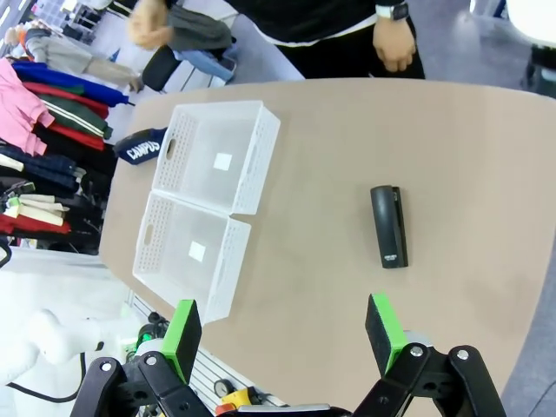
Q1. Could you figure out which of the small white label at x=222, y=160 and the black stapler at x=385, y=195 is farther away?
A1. small white label

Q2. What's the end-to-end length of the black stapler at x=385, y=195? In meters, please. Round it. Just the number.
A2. 0.11

